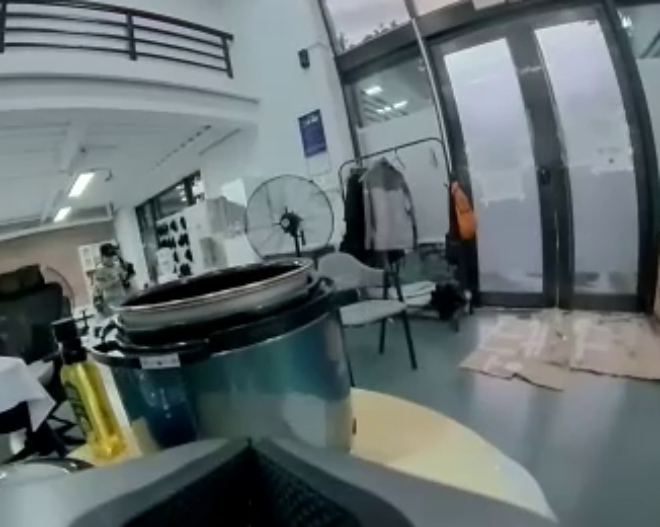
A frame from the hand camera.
Q1. Find the depth of pixel [199, 155]. Tell me briefly.
A1. It's roughly 425 centimeters from the lens.

Q2. How much distance separates the camera from pixel [383, 359]? Tell me briefly.
A2. About 214 centimeters from the camera.

Q3. Of pixel [335, 321] and pixel [35, 307], which sits deeper in the scene? Tell me briefly.
A3. The more distant is pixel [35, 307].

Q4. depth of pixel [444, 442]
Tell me briefly.
A4. Roughly 29 centimeters from the viewpoint.

Q5. Need depth of pixel [509, 228] from the camera. Tell me briefly.
A5. 266 centimeters or so.

Q6. the depth at pixel [399, 221]? Tell me briefly.
A6. It's 281 centimeters away.

Q7. How far are pixel [444, 442] and pixel [399, 221] from each other? Tell me briefly.
A7. Close to 263 centimeters.

